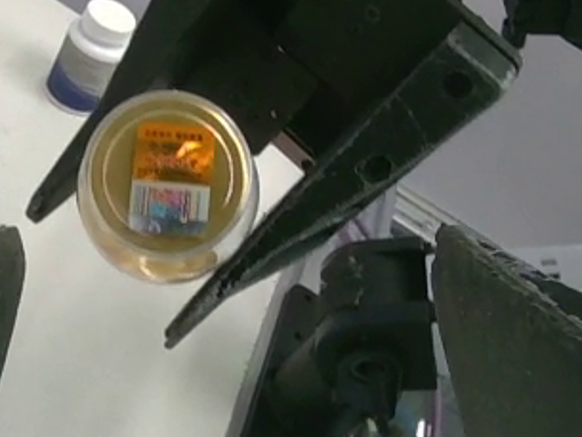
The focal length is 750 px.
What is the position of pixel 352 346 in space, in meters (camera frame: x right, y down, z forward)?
(0.033, 0.070, 0.428)

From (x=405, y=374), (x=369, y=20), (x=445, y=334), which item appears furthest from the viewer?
(x=405, y=374)

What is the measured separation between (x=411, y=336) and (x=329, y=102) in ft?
0.666

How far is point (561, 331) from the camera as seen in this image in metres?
0.095

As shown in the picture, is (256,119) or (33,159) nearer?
(256,119)

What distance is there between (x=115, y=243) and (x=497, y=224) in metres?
0.658

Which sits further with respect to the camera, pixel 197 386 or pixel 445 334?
pixel 197 386

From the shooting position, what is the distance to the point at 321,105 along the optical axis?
0.254 metres

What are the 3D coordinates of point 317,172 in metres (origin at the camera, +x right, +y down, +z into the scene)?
(0.007, -0.014, 0.220)

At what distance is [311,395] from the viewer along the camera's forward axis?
1.560 feet

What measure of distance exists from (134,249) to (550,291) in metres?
0.098

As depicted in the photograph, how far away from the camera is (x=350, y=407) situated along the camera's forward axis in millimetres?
458

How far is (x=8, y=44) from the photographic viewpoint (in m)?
0.593

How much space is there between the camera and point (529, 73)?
2.221 feet

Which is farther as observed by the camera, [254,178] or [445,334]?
[254,178]

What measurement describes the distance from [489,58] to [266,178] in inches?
18.39

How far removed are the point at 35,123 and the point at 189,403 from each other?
0.796 ft

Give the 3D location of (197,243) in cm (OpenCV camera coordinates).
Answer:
(-2.2, 0.6, 17.5)

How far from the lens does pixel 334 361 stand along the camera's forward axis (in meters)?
0.437

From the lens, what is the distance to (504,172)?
29.34 inches

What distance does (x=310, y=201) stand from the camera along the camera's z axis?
0.725ft

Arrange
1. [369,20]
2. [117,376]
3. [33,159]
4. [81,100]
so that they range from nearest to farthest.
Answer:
[369,20], [117,376], [33,159], [81,100]

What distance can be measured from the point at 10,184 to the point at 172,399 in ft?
0.611
